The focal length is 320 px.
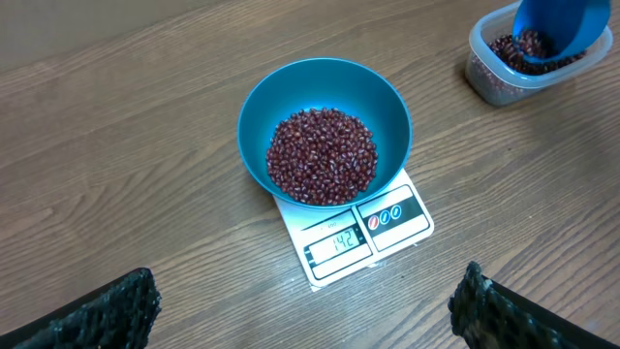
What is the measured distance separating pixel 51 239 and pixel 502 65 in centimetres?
56.8

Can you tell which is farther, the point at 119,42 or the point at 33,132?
the point at 119,42

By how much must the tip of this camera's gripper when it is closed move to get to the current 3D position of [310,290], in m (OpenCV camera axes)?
(0.000, 0.090, 0.244)

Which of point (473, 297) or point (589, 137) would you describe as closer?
point (473, 297)

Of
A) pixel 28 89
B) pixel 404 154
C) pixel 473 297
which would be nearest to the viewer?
pixel 473 297

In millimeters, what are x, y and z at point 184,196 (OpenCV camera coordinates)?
(-155, 25, 385)

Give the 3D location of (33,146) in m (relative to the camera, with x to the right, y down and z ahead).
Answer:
(-0.372, -0.038, 0.417)

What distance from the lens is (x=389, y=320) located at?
32.7 cm

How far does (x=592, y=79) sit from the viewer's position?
0.447m

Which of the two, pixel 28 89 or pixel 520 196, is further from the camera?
pixel 28 89

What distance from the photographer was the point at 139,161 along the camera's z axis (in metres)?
0.406

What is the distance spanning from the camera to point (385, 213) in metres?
0.353

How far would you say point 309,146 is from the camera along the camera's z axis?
0.342 metres

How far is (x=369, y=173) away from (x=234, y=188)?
165mm

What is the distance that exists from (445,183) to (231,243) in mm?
267

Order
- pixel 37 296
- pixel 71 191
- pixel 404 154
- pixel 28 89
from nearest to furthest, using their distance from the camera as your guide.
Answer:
pixel 404 154 < pixel 37 296 < pixel 71 191 < pixel 28 89

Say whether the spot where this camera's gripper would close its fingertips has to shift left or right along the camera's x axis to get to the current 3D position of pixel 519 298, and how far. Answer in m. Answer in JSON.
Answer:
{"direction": "right", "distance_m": 0.051}

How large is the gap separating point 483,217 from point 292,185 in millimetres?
230

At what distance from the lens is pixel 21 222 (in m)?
0.375

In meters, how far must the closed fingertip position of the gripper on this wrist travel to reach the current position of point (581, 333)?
0.064

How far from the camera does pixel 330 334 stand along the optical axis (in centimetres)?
32.2

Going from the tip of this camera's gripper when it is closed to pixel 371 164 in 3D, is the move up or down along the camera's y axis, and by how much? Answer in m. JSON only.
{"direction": "up", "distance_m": 0.046}

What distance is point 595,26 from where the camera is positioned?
33.0 cm

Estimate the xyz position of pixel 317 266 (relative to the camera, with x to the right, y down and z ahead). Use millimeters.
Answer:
(7, 96, 334)

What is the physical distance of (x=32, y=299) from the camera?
340 mm

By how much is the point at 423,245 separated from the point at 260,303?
19.2 centimetres
